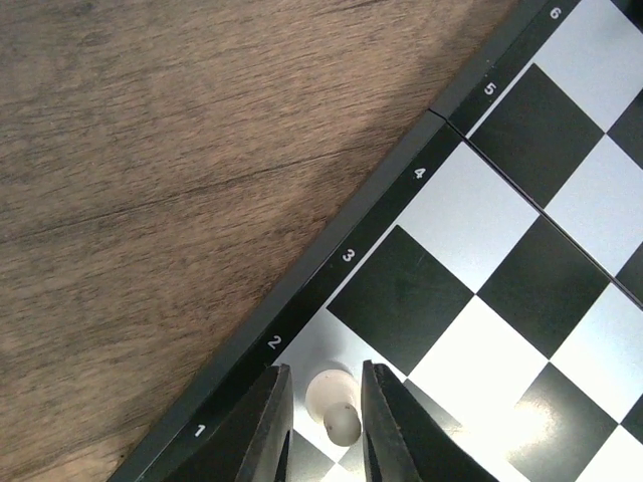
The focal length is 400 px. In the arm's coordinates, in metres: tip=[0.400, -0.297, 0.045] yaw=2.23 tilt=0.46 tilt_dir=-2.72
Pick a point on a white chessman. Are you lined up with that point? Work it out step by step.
White chessman: pixel (334, 391)
Spot straight below the gripper: (322, 372)
Offset right in the image ≈ 0.003 m
Offset up in the image ≈ -0.004 m
Image right, in the arm's axes = (cos(yaw), sin(yaw)) = (cos(2.23), sin(2.23)) = (-0.612, 0.790)
Image up, in the arm's axes = (-sin(yaw), cos(yaw)) = (-0.790, -0.612)
Move = offset right · image right + offset up · image up = 0.003 · (-0.612, 0.790) + (-0.004) · (-0.790, -0.612) = (0.001, 0.005) m
New position = tip + move = (0.400, -0.297) + (0.001, 0.005) = (0.401, -0.292) m
Length of the move = √(0.001² + 0.005²) = 0.005 m
Lined up (within 0.02 m)? 0.005 < 0.02, so yes
